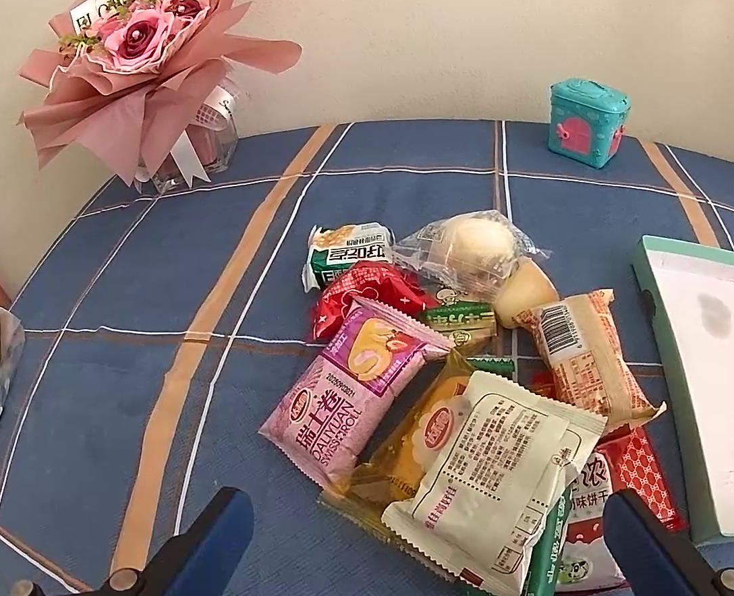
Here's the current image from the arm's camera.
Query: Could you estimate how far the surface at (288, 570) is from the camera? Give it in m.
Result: About 0.178 m.
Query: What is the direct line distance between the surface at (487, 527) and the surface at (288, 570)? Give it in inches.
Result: 4.5 in
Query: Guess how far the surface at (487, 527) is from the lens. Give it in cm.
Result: I'd say 13.1 cm.
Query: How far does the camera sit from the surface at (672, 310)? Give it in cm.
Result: 24.9 cm from the camera.
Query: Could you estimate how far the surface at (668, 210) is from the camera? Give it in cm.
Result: Close to 33.0 cm.
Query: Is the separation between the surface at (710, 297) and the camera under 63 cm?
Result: Yes.
